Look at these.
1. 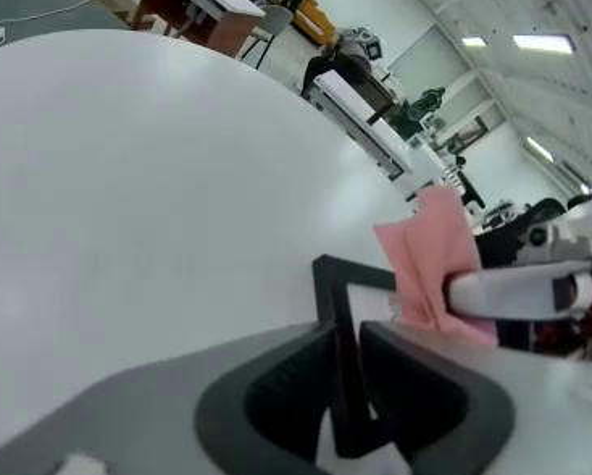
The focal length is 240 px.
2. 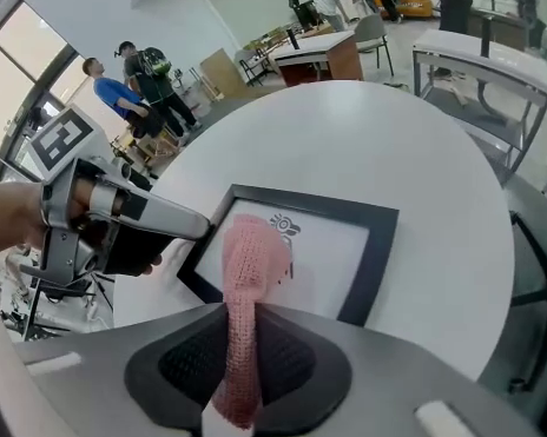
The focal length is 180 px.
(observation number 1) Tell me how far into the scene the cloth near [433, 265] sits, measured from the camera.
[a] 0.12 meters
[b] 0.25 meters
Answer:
a
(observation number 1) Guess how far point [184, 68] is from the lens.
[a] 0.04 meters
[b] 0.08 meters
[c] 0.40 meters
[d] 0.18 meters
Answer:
d
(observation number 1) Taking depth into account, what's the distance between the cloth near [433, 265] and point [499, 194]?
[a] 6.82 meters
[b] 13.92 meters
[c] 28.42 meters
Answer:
a
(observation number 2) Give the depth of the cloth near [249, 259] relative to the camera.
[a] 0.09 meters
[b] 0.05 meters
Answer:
a
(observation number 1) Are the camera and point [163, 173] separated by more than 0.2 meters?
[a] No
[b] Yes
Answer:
a
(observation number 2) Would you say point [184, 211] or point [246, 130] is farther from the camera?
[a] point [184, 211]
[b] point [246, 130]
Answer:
b
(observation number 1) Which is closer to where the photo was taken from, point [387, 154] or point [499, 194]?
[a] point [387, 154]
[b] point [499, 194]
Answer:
a
